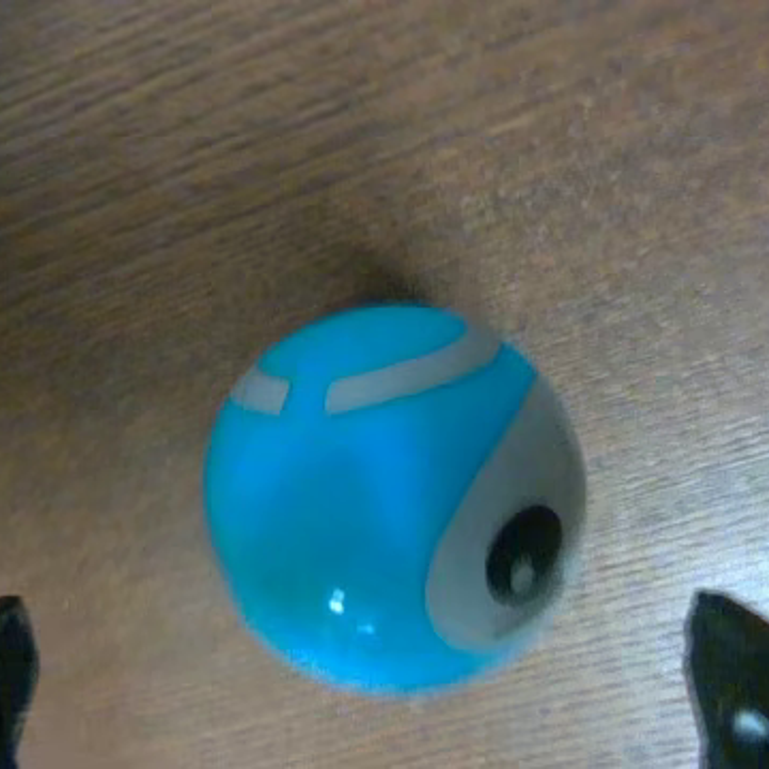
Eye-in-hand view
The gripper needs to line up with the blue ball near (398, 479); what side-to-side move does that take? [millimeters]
right: 7
